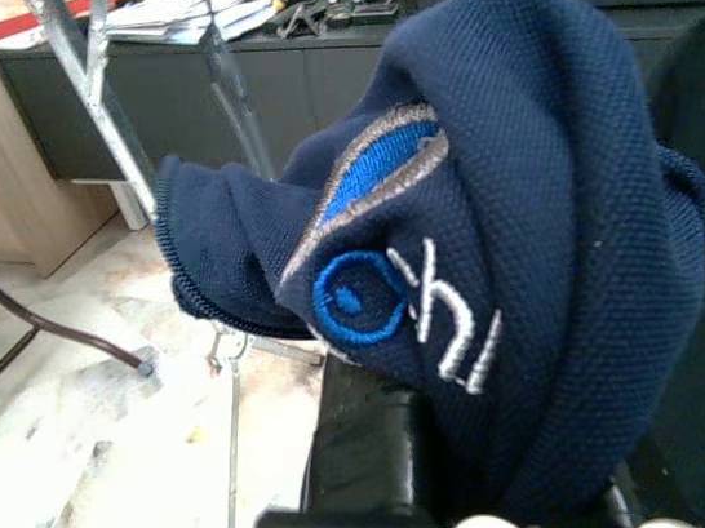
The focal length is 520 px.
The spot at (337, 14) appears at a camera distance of 43.8 inches.
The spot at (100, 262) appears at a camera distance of 63.8 inches.
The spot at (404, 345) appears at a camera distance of 2.4 inches.
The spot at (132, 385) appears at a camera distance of 46.4 inches.
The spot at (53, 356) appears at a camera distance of 50.7 inches.
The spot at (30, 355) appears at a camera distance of 51.2 inches.
